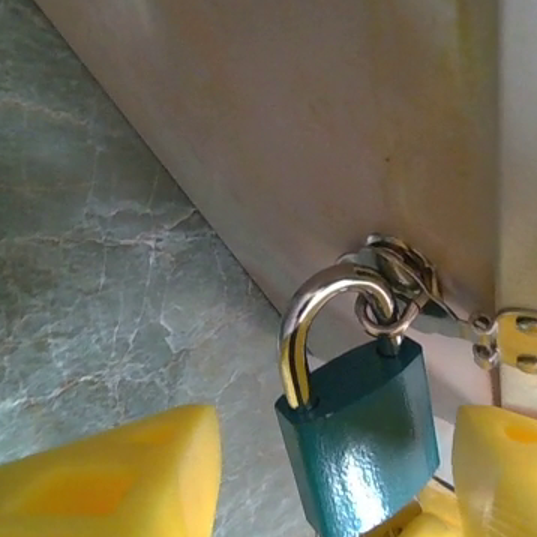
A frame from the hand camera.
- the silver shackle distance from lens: 9.4 cm
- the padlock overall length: 4.3 cm
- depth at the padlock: 9.3 cm
